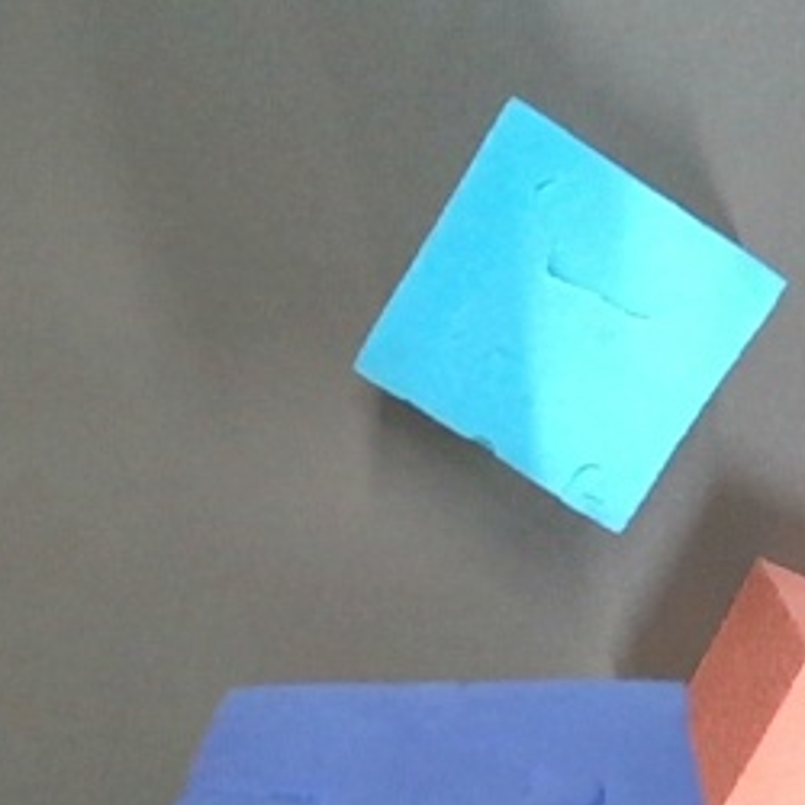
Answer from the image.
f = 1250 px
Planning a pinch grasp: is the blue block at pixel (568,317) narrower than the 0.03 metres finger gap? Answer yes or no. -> no
